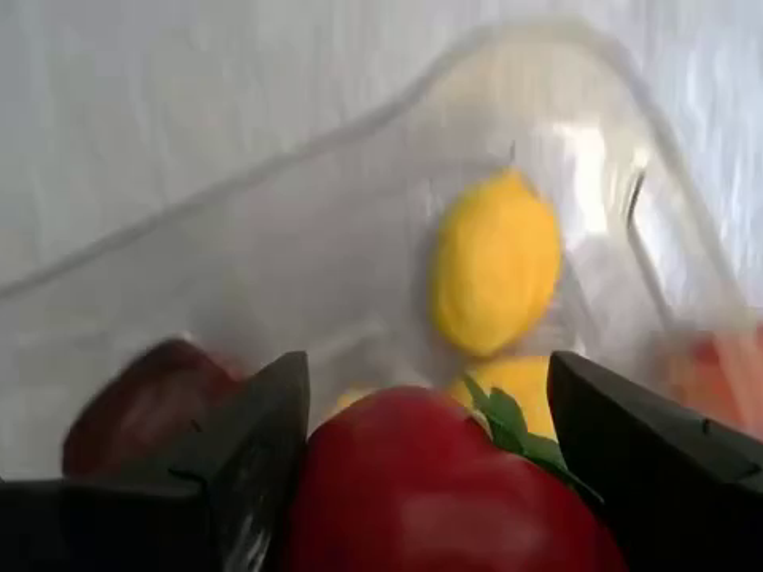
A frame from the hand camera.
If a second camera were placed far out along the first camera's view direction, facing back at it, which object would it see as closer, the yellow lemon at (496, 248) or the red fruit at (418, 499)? the yellow lemon
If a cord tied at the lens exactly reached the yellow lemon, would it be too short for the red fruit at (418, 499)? no
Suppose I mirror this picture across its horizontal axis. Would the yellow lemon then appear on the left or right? right
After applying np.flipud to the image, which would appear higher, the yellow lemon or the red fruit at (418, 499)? the red fruit
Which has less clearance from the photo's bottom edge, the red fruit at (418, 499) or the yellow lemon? the red fruit
